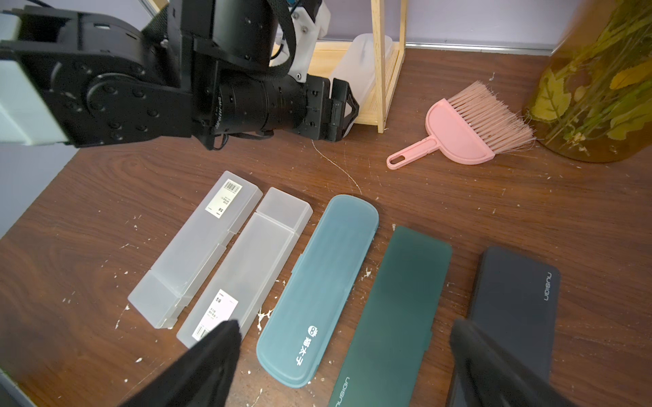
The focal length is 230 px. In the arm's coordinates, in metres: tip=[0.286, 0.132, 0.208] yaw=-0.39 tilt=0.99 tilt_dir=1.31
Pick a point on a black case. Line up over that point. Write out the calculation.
Black case: pixel (512, 310)
Where the gripper would land: (368, 340)
Gap right in the image ≈ 0.147 m
Gap up in the image ≈ 0.027 m
Image right, in the arm's axes = (cos(yaw), sin(yaw)) = (cos(-0.39), sin(-0.39)) = (0.925, -0.380)
Image up, in the arm's axes = (-sin(yaw), cos(yaw)) = (0.380, 0.925)
Move = gap right × image right + gap up × image up = 0.147 × (0.925, -0.380) + 0.027 × (0.380, 0.925) = (0.146, -0.031) m
New position = tip + move = (0.286, 0.132) + (0.146, -0.031) = (0.432, 0.101) m
Length of the move = √(0.146² + (-0.031)²) = 0.149 m
Lined up before moving (within 0.02 m)? 0.149 ≥ 0.02, so no
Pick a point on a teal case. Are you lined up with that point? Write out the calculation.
Teal case: pixel (295, 336)
Where the gripper would land: (368, 340)
Gap right in the image ≈ -0.083 m
Gap up in the image ≈ 0.003 m
Image right, in the arm's axes = (cos(yaw), sin(yaw)) = (cos(-0.39), sin(-0.39)) = (0.925, -0.380)
Image up, in the arm's axes = (-sin(yaw), cos(yaw)) = (0.380, 0.925)
Move = gap right × image right + gap up × image up = -0.083 × (0.925, -0.380) + 0.003 × (0.380, 0.925) = (-0.076, 0.034) m
New position = tip + move = (0.286, 0.132) + (-0.076, 0.034) = (0.210, 0.166) m
Length of the move = √((-0.076)² + 0.034²) = 0.083 m
Lined up (within 0.02 m)? 0.083 ≥ 0.02, so no
